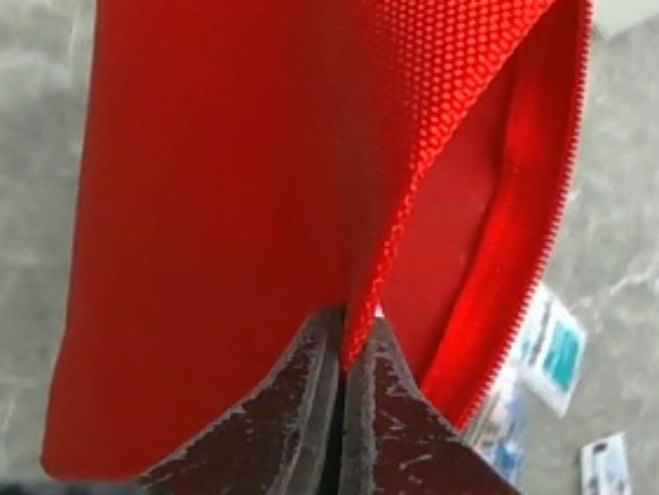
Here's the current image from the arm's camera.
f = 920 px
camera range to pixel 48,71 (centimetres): 33
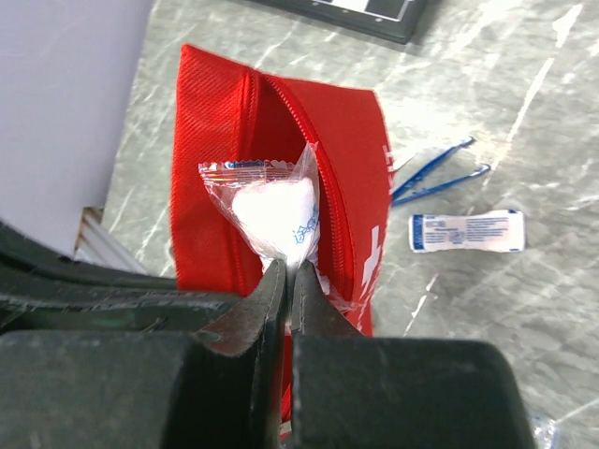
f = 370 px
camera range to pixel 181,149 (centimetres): 14
